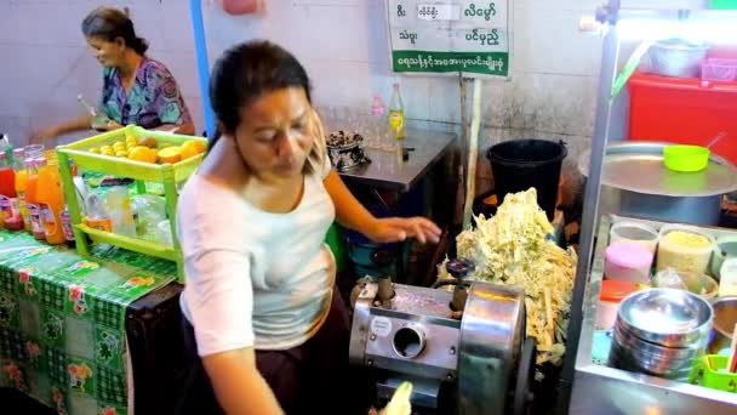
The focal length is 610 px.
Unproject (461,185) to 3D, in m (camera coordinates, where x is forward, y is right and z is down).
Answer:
(3.11, 0.47, -0.11)

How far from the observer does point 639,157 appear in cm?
197

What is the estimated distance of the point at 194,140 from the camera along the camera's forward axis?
6.60 ft

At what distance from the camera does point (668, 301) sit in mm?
1258

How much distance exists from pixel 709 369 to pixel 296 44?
8.49 feet

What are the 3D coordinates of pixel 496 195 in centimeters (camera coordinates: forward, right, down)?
(268, 56, -5)

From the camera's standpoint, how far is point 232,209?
1.23 metres

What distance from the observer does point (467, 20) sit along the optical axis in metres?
2.75

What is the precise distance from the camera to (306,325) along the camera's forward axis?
1.59m

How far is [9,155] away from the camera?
2.28 metres

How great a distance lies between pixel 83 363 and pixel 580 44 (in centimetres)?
230

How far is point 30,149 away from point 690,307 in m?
2.17

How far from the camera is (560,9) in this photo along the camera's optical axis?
8.57 feet

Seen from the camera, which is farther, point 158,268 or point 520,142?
point 520,142

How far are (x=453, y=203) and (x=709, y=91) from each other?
133 centimetres

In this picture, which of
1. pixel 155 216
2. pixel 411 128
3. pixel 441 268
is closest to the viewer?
pixel 155 216

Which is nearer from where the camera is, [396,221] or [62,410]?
[396,221]

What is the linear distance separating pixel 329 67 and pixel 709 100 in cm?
179

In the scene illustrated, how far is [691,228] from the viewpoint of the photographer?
1685 millimetres

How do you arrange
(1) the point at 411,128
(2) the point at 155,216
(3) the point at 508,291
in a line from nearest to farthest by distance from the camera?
(3) the point at 508,291, (2) the point at 155,216, (1) the point at 411,128

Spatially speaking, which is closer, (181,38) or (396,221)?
(396,221)

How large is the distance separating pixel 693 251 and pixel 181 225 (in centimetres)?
126

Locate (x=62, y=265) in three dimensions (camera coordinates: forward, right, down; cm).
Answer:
(205, -102, 19)
